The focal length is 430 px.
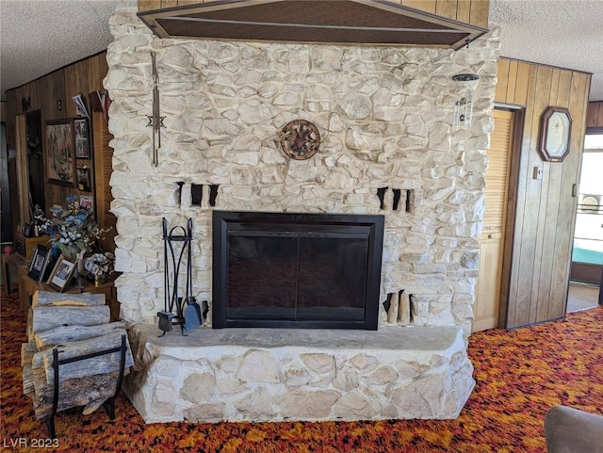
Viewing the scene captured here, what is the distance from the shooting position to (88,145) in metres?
3.65

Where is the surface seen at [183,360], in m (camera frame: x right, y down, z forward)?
(-0.67, 0.76, 2.44)

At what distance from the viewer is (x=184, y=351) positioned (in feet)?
8.02

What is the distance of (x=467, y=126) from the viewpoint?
2715 mm

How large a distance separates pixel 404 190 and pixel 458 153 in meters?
0.41

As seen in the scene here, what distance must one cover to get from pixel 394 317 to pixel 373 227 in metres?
0.63

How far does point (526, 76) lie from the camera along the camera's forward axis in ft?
12.0

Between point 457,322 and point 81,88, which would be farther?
point 81,88

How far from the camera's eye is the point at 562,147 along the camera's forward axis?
391cm

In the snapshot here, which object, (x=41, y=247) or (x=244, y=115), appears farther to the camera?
(x=41, y=247)

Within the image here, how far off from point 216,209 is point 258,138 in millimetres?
508

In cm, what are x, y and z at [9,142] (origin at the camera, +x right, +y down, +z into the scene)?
(-373, -107, 553)

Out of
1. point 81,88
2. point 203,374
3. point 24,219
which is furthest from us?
point 24,219

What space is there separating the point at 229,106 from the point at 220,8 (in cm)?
65

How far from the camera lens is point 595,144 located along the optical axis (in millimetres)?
5504

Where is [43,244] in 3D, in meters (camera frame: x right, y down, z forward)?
(-2.48, 0.17, 4.16)

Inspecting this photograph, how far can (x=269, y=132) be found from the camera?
2.64m

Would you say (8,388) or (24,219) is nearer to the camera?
(8,388)

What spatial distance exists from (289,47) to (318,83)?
27 centimetres

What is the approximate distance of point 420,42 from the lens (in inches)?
99.7

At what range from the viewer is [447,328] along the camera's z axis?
9.30 feet

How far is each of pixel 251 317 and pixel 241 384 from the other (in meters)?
0.42

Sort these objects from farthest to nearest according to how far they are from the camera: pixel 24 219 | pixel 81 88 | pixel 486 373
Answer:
pixel 24 219, pixel 81 88, pixel 486 373
